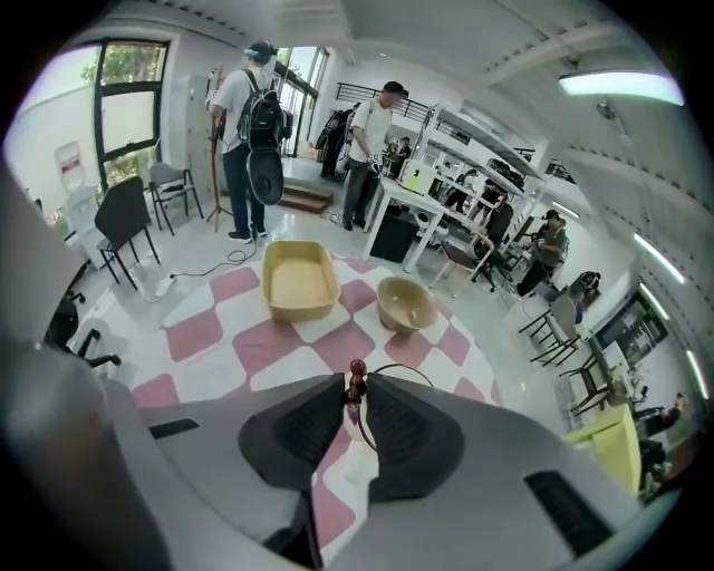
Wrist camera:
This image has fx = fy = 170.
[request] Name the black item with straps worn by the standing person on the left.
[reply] A backpack
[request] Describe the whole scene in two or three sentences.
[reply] A gripper holds a small reddish-brown beaded item over a surface with a checkered covering, where a yellowish rectangular bin and a round tan bowl sit. Behind it is a bright white room with chairs, desks and several people standing or working. Large windows are on the left and strip lights run along the ceiling on the right.
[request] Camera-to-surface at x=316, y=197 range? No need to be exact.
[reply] 245 centimeters
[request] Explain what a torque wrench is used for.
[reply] It is used to tighten bolts or nuts to a specific torque.
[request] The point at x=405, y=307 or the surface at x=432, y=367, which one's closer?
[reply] the surface at x=432, y=367
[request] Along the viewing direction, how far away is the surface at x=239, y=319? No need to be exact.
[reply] 22 centimeters
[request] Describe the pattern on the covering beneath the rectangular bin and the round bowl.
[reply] It has a wavy checkered pattern in pink and white.
